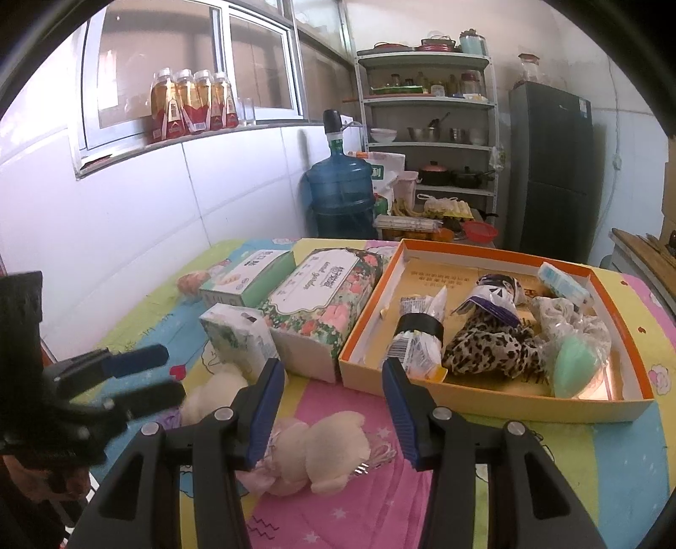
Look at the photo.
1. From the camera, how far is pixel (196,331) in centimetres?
29.1 centimetres.
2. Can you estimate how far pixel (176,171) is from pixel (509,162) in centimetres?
226.6 centimetres.
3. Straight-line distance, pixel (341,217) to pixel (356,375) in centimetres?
90.9 centimetres.
